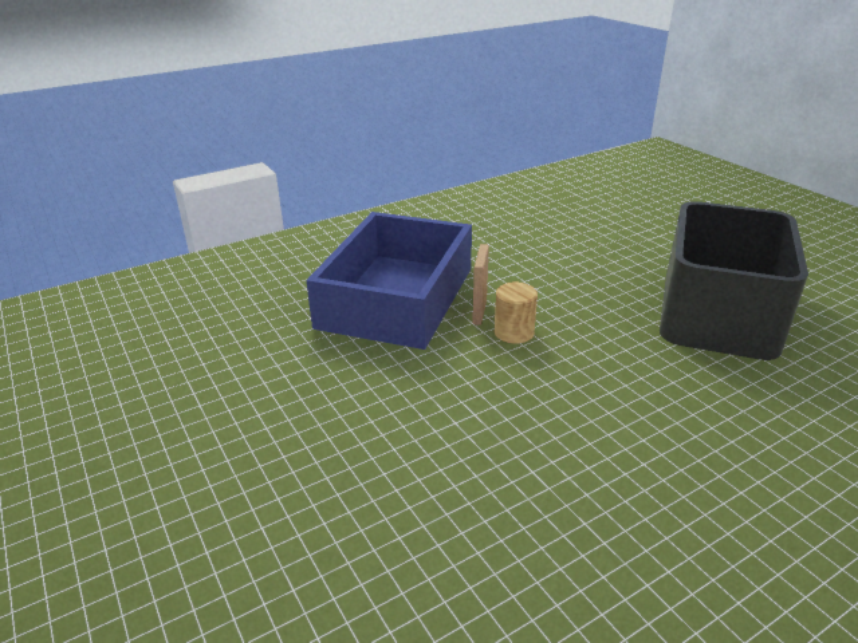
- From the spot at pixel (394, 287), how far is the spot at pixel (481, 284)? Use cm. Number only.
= 10.0
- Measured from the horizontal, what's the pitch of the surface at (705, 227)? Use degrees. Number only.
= 90
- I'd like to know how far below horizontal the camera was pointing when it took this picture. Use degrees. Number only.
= 33
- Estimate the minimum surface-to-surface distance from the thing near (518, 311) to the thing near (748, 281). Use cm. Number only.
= 10.1
